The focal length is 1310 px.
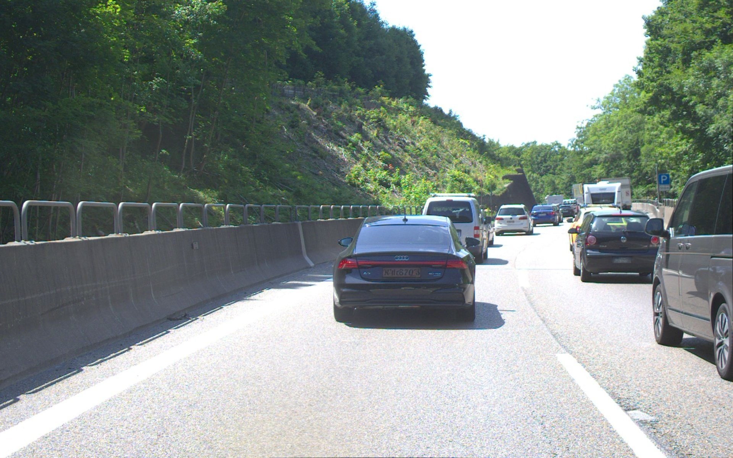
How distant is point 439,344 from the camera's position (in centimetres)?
1453

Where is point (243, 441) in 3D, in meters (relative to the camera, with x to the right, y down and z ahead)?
(-0.77, 1.38, 8.34)

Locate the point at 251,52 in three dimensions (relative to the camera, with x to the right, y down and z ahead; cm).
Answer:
(-675, -1024, 7852)

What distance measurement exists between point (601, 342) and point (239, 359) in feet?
13.9

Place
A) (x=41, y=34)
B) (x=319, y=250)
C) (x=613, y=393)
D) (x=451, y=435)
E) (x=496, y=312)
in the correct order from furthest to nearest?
(x=41, y=34) > (x=319, y=250) > (x=496, y=312) > (x=613, y=393) > (x=451, y=435)

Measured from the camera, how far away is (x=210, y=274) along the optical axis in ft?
67.1

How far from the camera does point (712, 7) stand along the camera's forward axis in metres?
76.2

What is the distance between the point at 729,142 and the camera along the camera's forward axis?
7829cm

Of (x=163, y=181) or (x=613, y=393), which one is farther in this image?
(x=163, y=181)

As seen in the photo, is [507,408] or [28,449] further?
[507,408]

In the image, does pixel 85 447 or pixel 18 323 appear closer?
pixel 85 447

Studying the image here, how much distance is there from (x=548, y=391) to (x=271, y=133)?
67933 mm

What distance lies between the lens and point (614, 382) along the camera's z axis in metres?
11.3

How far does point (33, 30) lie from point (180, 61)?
63.3 feet

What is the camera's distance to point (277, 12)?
79.5m

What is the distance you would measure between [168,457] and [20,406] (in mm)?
2297

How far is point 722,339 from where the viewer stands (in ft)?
39.4

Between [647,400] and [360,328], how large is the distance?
6.51 metres

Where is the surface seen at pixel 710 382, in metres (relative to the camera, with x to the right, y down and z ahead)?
(3.03, 1.38, 11.46)

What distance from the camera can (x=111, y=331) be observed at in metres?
14.1

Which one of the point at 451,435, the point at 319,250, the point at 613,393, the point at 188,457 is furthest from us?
the point at 319,250

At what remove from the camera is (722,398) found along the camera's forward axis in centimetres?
1029

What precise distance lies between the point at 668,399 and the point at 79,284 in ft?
20.7
